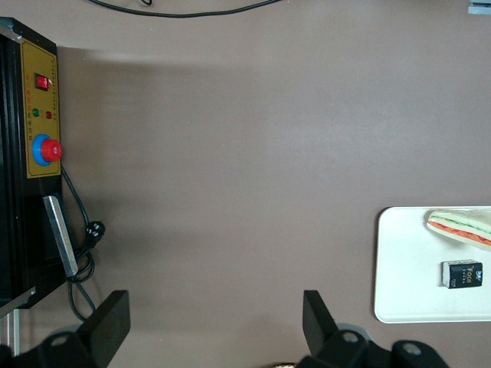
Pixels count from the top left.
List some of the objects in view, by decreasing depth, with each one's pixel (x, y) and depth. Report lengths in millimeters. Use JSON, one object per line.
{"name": "white tray", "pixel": [409, 288], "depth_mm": 636}
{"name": "small black box", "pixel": [466, 273], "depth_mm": 601}
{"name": "sandwich", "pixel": [472, 227], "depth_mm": 531}
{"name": "black control box", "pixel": [30, 164], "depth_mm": 466}

